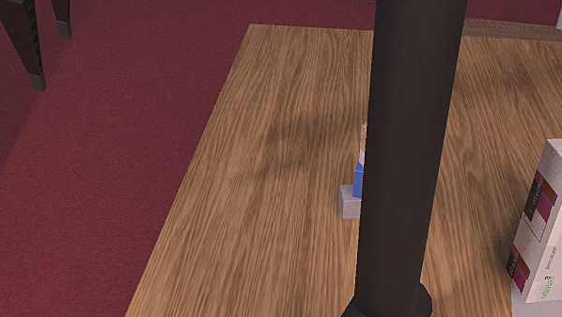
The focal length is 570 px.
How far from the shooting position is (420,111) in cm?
37.2

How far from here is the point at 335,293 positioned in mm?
753

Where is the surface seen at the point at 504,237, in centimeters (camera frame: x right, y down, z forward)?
(33.7, 11.9, 84.0)

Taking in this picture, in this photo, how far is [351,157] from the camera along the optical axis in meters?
1.018

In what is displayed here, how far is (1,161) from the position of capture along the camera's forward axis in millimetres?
2176

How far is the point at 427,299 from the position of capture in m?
0.532

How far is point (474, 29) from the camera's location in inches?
80.26

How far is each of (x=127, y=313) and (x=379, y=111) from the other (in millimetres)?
489

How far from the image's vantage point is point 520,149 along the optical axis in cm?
103.8

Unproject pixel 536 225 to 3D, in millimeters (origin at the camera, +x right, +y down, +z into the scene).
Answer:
(320, 83, 695)

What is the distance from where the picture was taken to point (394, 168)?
1.315 ft

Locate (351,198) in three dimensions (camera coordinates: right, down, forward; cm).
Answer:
(10.8, 6.1, 86.3)

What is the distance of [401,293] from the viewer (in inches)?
18.46
